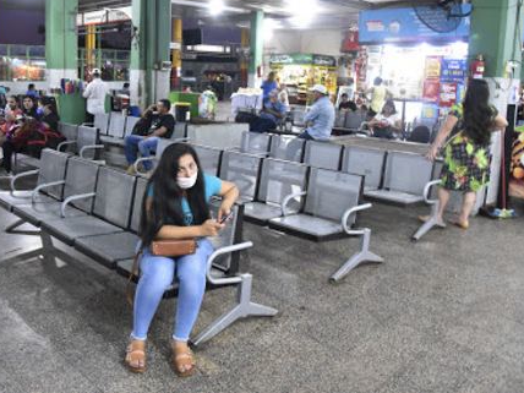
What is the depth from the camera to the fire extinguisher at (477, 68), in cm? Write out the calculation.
Edge pixels: (479, 54), (479, 78)
Real size across the line of sight ≈ 31.7 cm
Size in pixels = 78 - 54 = 24 px
Focal length ≈ 510 px
Distance = focal length * real size / size in pixels = 510 * 31.7 / 24 = 673.6 cm
